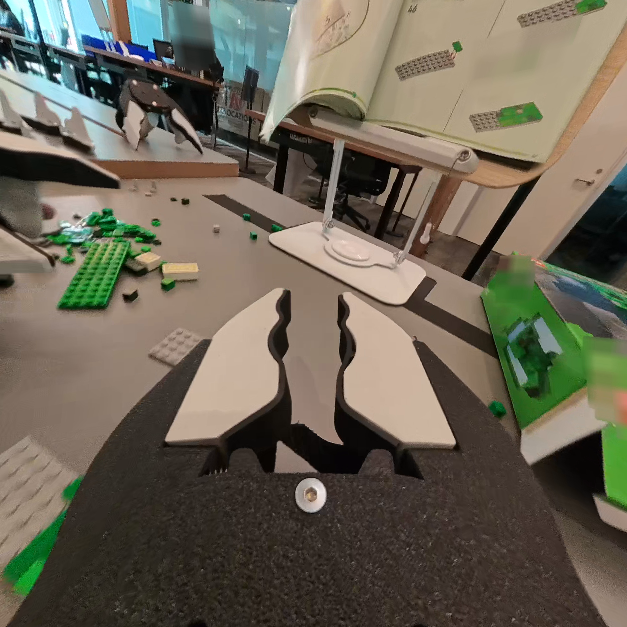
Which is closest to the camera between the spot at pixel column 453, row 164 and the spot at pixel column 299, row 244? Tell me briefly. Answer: The spot at pixel column 453, row 164 is closer to the camera.
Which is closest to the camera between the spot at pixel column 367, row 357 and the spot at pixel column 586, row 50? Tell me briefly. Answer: The spot at pixel column 367, row 357 is closer to the camera.
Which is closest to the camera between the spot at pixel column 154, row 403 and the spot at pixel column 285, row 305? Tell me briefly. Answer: The spot at pixel column 154, row 403 is closer to the camera.
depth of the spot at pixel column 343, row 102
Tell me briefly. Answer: About 0.279 m from the camera.
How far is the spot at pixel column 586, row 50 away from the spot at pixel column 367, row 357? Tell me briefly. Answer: Estimated: 0.347 m.
